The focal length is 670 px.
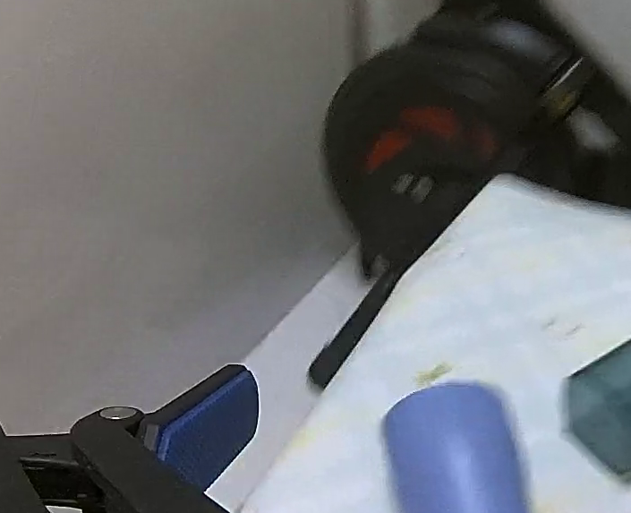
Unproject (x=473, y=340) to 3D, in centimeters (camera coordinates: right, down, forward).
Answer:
(10.6, 5.8, 44.3)

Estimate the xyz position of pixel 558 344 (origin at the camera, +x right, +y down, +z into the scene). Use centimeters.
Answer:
(16.1, 6.1, 42.4)

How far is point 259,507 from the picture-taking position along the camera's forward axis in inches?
13.88

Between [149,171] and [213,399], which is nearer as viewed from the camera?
[213,399]

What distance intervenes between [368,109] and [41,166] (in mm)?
503

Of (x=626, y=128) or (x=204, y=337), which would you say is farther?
(x=204, y=337)

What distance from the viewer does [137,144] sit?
2.786ft

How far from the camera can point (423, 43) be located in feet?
2.97

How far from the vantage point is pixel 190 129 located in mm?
919

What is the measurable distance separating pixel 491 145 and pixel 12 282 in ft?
2.19

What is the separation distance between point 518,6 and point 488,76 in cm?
10.6

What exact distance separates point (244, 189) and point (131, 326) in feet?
0.93

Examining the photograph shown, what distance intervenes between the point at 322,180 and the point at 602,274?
0.77 m

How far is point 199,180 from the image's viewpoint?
959 millimetres

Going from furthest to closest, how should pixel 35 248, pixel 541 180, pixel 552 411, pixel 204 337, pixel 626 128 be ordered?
1. pixel 204 337
2. pixel 541 180
3. pixel 626 128
4. pixel 35 248
5. pixel 552 411

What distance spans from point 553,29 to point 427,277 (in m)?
0.50

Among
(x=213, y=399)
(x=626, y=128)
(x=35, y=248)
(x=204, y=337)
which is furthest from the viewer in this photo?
(x=204, y=337)

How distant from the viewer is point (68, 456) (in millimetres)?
96

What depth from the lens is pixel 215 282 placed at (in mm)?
1028

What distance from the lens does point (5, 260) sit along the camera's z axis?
28.42 inches

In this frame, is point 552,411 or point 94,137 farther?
point 94,137

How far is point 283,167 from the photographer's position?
1.11 meters

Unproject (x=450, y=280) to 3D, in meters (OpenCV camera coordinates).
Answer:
(0.103, 0.019, 0.502)
